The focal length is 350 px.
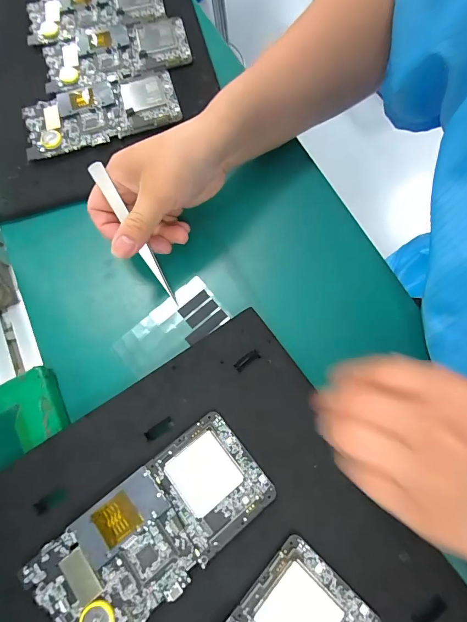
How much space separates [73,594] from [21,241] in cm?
28.9

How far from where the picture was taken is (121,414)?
26.2 centimetres

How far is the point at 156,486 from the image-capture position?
0.237m

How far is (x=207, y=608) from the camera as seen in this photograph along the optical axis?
216 mm

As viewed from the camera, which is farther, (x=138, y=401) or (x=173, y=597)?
(x=138, y=401)

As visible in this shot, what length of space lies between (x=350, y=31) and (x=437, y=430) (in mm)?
308

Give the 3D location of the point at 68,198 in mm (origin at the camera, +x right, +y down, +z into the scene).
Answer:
(-157, -107, 332)

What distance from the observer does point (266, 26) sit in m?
1.484

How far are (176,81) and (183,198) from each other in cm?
18.2

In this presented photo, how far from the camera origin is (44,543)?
224 mm

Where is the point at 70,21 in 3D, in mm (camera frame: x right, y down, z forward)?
(-181, -322, 387)

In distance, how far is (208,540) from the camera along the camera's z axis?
0.748 ft

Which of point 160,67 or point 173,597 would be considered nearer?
point 173,597

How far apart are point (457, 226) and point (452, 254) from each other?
0.017m

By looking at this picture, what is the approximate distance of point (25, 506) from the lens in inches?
9.36

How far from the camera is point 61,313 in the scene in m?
0.314

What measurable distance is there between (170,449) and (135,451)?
0.083 ft

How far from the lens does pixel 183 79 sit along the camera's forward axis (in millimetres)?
365

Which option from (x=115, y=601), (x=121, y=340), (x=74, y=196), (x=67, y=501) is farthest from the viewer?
(x=74, y=196)

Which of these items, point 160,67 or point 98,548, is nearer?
point 98,548

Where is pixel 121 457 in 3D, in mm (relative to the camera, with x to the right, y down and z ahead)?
(-80, 104, 248)

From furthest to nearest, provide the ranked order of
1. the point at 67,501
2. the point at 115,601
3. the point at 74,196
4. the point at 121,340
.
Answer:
the point at 74,196
the point at 121,340
the point at 67,501
the point at 115,601

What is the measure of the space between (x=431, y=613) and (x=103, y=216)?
1.147 ft
